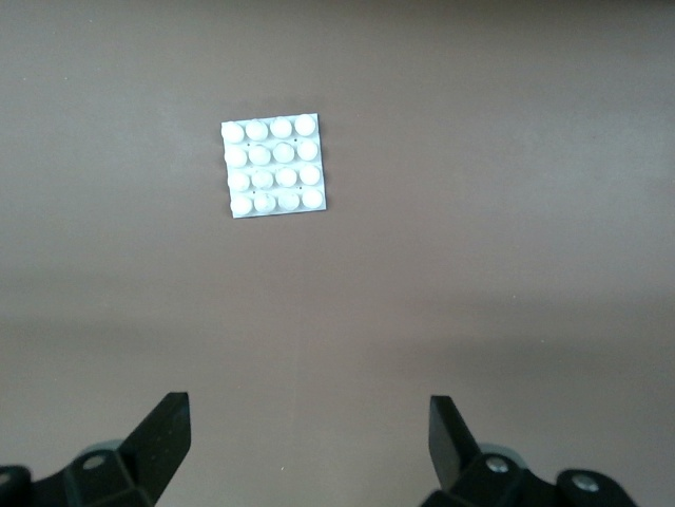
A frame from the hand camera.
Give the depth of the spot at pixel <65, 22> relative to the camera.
21.0 inches
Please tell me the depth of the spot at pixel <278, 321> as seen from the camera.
22.8 inches
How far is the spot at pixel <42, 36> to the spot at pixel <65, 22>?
1.4 inches
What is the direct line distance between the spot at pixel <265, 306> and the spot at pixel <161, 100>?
12.3 inches
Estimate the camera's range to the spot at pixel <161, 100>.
21.4 inches
